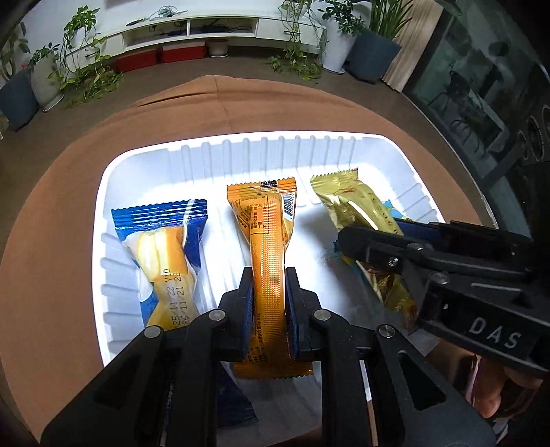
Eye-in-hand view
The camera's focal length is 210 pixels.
Question: Please report the distance between the lens and the long orange foil snack bar. In millimeters, please. Tell me briefly.
Answer: 113 millimetres.

Question: what depth is the white ribbed plastic tray at column 275, row 148 at
In millimeters, please. Tell me briefly.
Answer: Looks like 179 millimetres.

